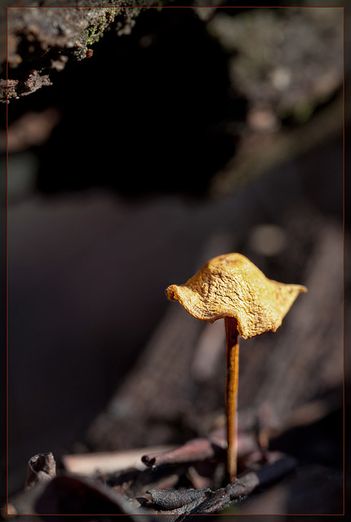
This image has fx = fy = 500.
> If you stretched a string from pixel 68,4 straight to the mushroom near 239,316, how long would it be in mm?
62
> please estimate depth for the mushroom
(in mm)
84
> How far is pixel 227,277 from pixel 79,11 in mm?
54
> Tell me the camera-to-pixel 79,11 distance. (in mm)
89
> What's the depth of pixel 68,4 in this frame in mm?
88
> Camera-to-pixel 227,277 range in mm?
85
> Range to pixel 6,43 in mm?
82
